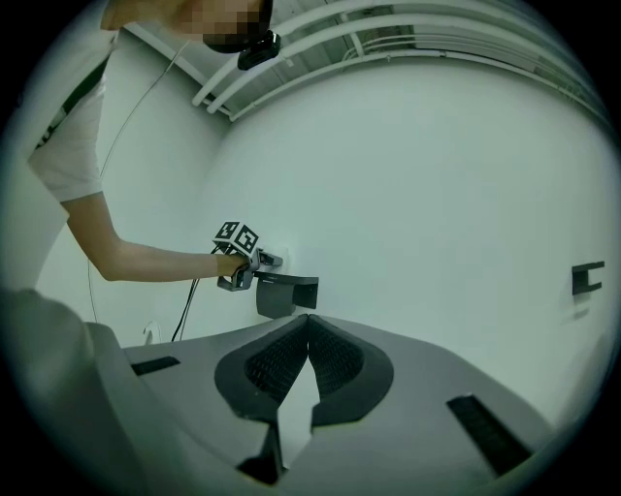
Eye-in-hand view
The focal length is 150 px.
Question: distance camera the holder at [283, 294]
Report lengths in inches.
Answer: Approx. 14.0 inches.

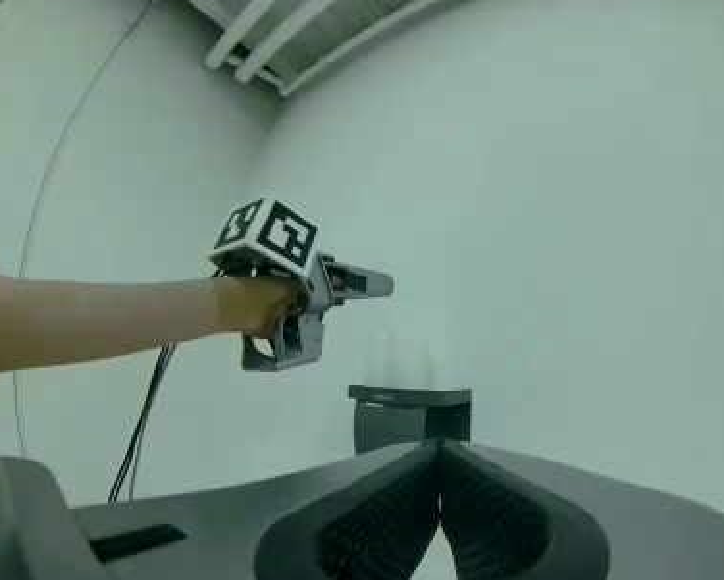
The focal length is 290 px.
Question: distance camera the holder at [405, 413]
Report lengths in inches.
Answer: Approx. 14.4 inches.

